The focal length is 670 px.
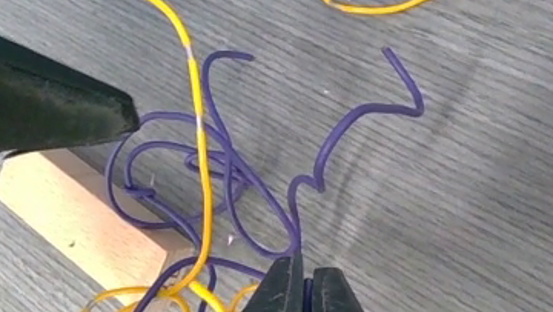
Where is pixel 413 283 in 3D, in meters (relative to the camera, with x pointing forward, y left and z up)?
(0.172, -0.036, -0.034)

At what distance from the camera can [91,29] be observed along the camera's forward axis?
0.756 feet

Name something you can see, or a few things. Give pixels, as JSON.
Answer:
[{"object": "purple strand", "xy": [340, 131]}]

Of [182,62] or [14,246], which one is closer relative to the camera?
[182,62]

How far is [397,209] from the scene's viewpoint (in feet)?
0.57

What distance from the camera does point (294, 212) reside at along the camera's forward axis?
191 mm

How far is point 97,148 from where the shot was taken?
0.748ft

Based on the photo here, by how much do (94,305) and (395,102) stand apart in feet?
0.42

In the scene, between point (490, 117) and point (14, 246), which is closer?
point (490, 117)

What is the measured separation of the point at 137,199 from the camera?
0.22m

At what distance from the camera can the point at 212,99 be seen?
0.672 ft

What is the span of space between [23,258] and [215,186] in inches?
3.60

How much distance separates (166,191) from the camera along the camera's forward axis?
214 mm

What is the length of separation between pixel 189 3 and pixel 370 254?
0.10 metres

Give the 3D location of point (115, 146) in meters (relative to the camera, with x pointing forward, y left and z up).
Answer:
(0.221, 0.052, 0.003)

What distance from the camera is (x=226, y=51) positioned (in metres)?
0.20

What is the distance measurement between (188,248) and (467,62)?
3.88 inches

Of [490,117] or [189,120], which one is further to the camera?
[189,120]
